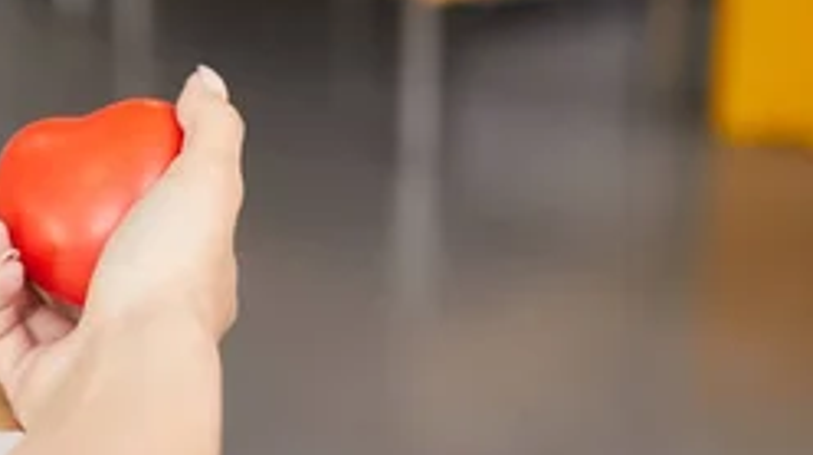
Need depth of the red heart-shaped stress ball at column 80, row 188 from the camera. Answer in cm.
Around 82.7 centimetres.
What depth would a depth sensor at the camera report for the point at column 188, row 410? Answer in cm.
72.8 centimetres or so.
i need the depth for the point at column 178, row 273
Answer in cm.
The camera is 79.7 centimetres from the point at column 178, row 273.
What is the distance between the point at column 99, row 207 and the red heart-shaped stress ball at column 80, row 188, measured point to point? Answer in cm.
The distance is about 0.8 centimetres.
Distance from the point at column 188, row 410 to the point at column 178, row 273? Answer in cm.
Best guess: 8.1 centimetres.
